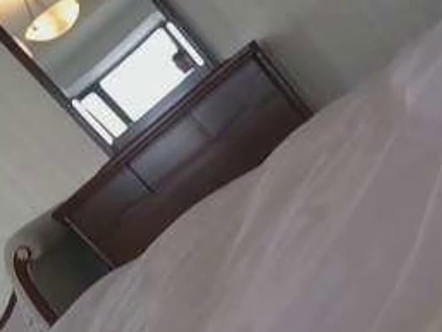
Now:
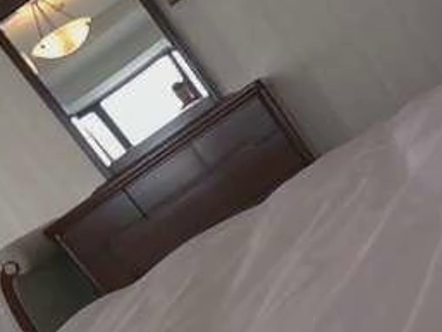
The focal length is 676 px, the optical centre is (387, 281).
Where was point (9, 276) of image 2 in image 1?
[22, 261]
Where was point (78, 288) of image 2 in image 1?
[89, 267]
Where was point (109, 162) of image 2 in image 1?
[111, 140]
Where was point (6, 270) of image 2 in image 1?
[18, 256]
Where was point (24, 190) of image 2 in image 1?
[30, 175]
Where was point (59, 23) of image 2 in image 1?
[49, 3]
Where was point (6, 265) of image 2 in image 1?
[18, 251]
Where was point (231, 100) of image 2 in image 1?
[227, 65]
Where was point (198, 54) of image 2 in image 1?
[191, 21]
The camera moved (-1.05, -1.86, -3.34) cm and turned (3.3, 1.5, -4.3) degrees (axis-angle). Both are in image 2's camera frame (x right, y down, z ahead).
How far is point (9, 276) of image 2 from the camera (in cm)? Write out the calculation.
In image 1: (22, 261)
Lens distortion: small
With the camera's turn undone = (22, 261) rotated by (-3.3, -1.5, 4.3) degrees = (0, 272)
Shift in x = 0 - 9 = -9 px, too small to triangulate
Depth ≈ 270.7 cm
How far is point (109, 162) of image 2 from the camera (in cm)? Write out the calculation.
In image 1: (111, 140)
Lens distortion: small
With the camera's turn undone = (111, 140) rotated by (-3.3, -1.5, 4.3) degrees = (103, 158)
Shift in x = 103 - 109 = -6 px, too small to triangulate
Depth ≈ 325.9 cm
